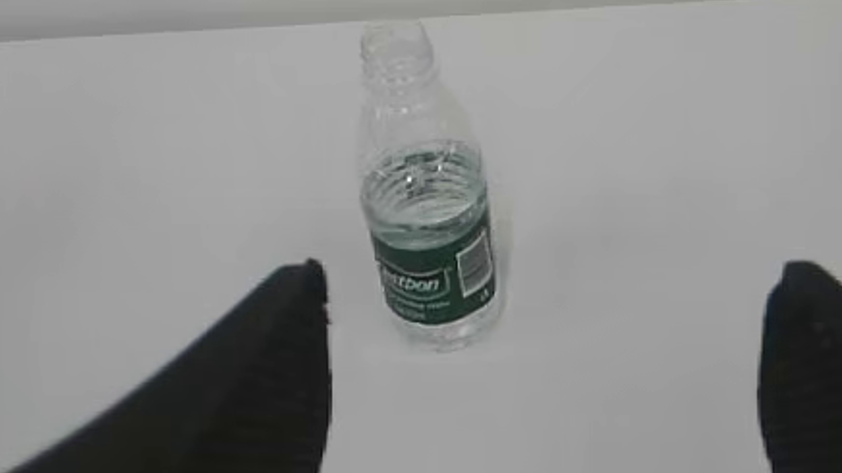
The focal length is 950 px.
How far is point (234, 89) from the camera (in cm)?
66.6
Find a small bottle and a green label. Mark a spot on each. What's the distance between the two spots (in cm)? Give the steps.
Small bottle: pixel (420, 157), depth ≈ 41.8 cm
Green label: pixel (441, 282), depth ≈ 44.2 cm
Gap across the image ≈ 6.0 cm
Depth gap = 44.2 - 41.8 = 2.4 cm
Distance = √(gap across the image² + depth gap²) = √(6.0² + 2.4²) = 6.5 cm
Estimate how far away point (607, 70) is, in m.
0.656
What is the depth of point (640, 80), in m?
0.644
